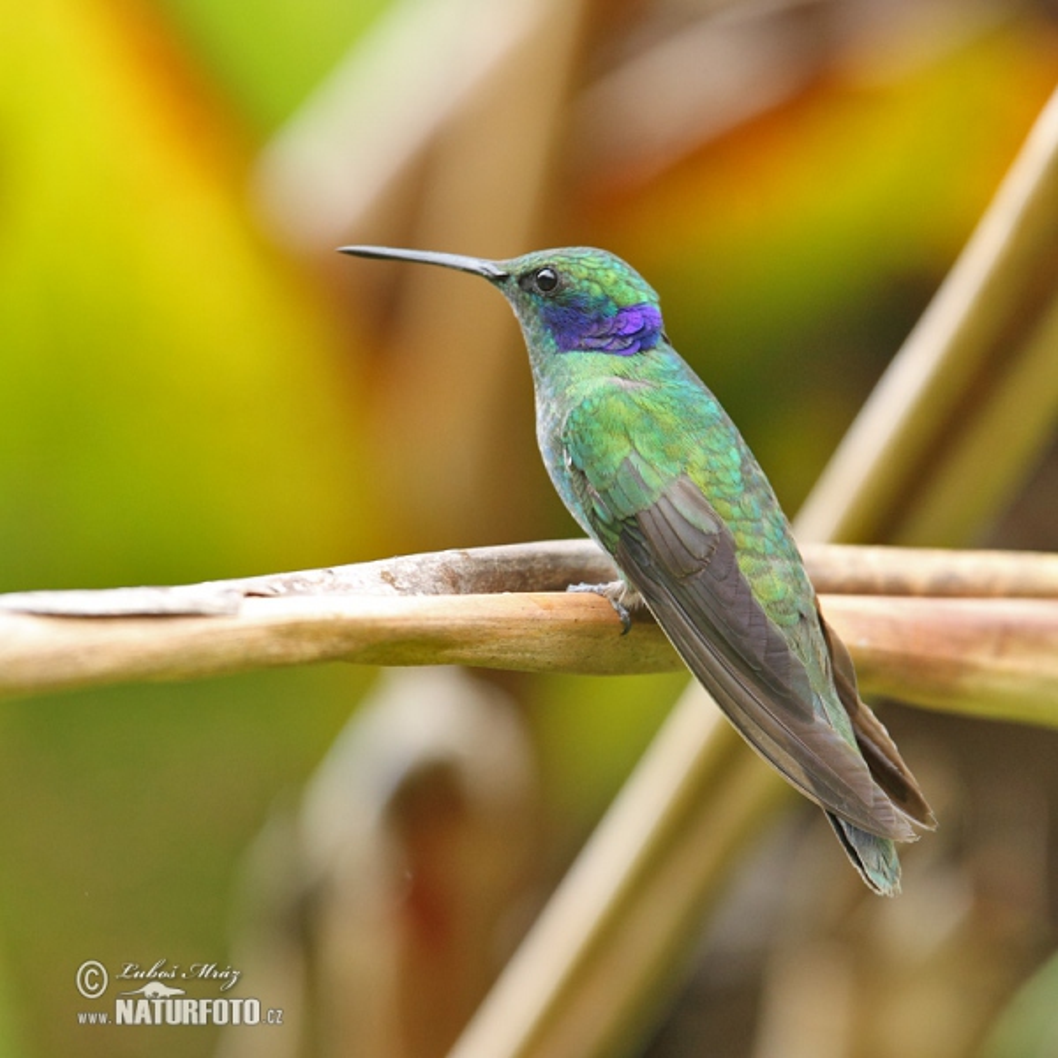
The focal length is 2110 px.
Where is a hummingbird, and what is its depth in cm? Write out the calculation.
Location: (695, 538)
Endpoints: (521, 258), (896, 887)
Size in the image = √((896 - 521)² + (887 - 258)²) = 732 px
Actual size ≈ 8.5 cm
Distance = focal length × actual size / size in the image = 2110 × 8.5 / 732 = 24.5 cm
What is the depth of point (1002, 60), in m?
0.308
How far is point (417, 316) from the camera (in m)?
0.299
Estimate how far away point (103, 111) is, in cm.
26.8
